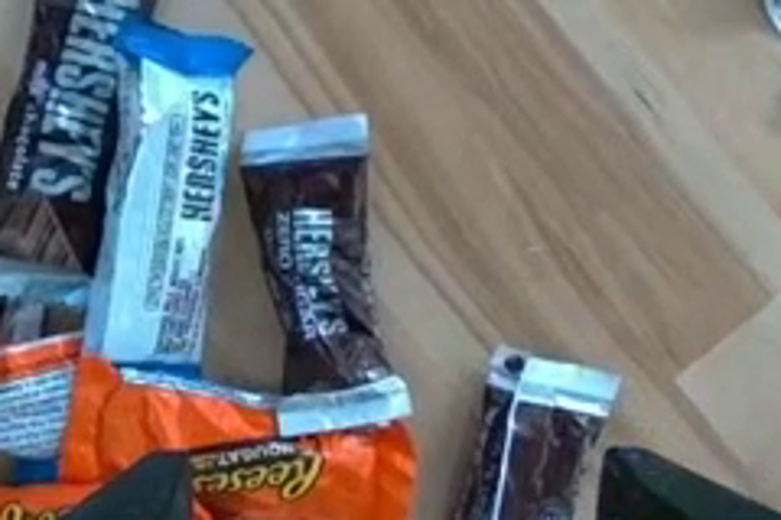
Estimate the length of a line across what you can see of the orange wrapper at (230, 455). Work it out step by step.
Real span ≈ 8.5 cm
Endpoints: (67, 435), (416, 479)
Apparent span = sqrt((416 - 67)^2 + (479 - 435)^2) = 352 px
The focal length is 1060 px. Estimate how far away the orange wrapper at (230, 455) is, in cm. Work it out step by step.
Distance = focal length * real span / apparent span = 1060 * 8.5 / 352 = 25.6 cm
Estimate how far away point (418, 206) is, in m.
0.264
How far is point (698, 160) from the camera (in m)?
0.264
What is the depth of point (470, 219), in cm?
26.5
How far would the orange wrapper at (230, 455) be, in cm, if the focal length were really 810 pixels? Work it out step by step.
Distance = focal length * real span / apparent span = 810 * 8.5 / 352 = 19.6 cm
